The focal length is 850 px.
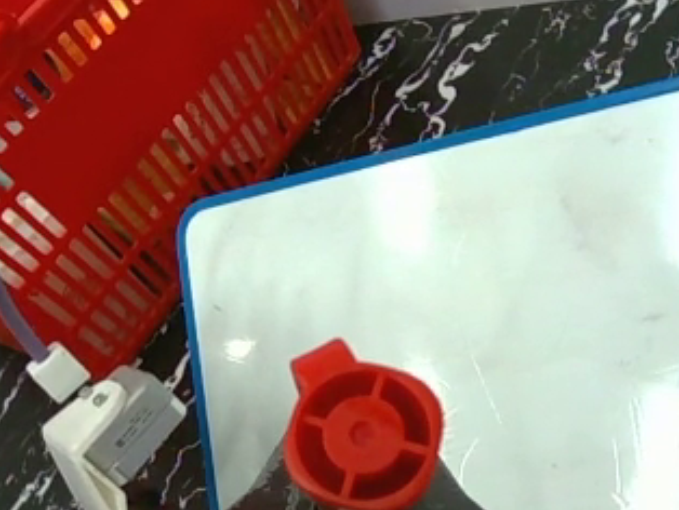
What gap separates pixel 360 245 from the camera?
1.327ft

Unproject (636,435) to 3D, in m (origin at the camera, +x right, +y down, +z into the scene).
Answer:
(0.119, 0.072, 0.330)

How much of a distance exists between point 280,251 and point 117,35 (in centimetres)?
24.7

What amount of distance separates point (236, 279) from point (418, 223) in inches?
3.99

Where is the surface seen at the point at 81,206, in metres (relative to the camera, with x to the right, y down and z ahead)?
(-0.176, -0.032, 0.588)

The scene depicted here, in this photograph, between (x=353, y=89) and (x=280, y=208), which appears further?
(x=353, y=89)

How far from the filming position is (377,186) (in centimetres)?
40.1

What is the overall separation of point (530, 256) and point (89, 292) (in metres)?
0.36

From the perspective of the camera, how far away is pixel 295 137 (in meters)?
0.74

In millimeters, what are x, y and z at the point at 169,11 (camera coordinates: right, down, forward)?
(-118, -169, 615)

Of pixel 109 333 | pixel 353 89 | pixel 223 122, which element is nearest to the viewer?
pixel 109 333

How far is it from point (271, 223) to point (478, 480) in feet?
0.53

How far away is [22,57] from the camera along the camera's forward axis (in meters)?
0.53

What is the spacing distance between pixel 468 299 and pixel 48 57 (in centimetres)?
34.1

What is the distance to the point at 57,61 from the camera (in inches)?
22.42

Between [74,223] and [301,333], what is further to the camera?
[74,223]

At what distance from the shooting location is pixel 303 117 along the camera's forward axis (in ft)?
2.44

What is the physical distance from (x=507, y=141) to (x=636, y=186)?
0.06 metres

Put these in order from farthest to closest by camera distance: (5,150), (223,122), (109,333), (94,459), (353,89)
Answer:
(353,89), (223,122), (109,333), (5,150), (94,459)

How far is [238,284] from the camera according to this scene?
43.2 cm

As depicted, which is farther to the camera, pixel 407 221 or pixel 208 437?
pixel 208 437

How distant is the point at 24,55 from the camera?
53.1 cm

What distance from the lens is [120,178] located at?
609 millimetres
